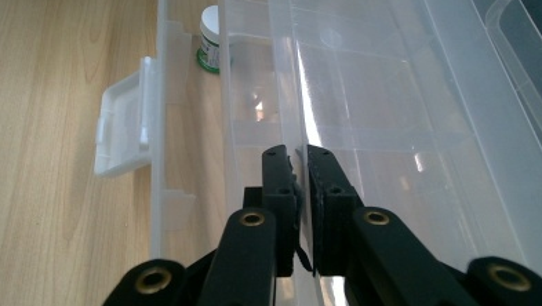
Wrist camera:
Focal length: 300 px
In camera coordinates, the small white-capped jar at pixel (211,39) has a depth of 283 millimetres.
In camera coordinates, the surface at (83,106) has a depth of 263 millimetres.
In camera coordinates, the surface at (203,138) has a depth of 286 millimetres.
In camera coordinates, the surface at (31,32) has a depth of 275 millimetres.
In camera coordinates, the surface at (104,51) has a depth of 292 millimetres.
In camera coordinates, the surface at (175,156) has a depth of 271 millimetres.
